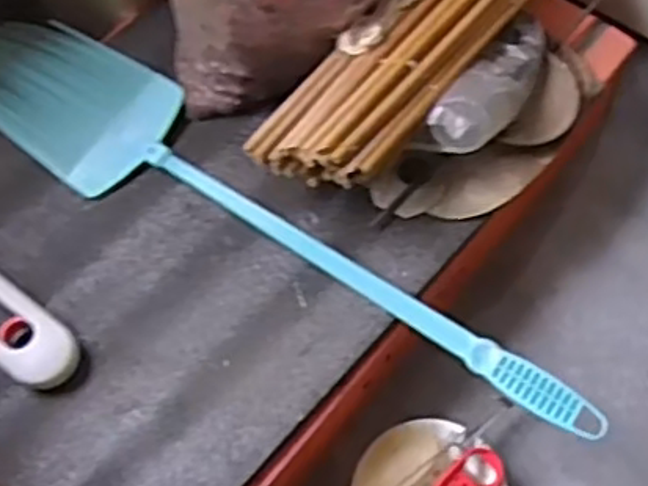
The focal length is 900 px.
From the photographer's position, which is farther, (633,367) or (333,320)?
(633,367)

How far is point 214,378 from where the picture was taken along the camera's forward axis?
651mm

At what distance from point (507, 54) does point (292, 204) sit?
0.206 meters

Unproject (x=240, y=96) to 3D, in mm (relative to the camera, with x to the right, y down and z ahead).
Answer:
(-64, -116, 725)

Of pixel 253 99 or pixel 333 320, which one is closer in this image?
pixel 333 320

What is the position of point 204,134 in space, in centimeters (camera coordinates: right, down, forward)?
(-9.3, -8.8, 73.9)

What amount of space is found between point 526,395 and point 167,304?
0.270m

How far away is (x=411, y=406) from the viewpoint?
2.461ft

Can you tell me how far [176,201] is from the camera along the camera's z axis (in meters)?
0.716

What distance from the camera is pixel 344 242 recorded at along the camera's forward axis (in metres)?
0.687

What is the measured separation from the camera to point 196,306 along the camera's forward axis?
2.230ft

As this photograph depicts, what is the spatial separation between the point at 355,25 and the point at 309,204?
140 millimetres

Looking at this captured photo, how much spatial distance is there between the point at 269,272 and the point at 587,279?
0.966ft

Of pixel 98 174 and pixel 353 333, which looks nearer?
pixel 353 333

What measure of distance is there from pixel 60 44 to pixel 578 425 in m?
0.515

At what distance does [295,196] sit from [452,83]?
15.1 centimetres

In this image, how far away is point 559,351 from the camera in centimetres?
74.9

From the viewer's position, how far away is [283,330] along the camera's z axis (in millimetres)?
664

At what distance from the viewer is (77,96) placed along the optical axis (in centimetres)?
75.5

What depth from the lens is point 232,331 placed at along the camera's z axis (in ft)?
2.188

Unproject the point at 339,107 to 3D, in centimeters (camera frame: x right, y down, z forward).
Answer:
(1.2, -9.5, 63.4)
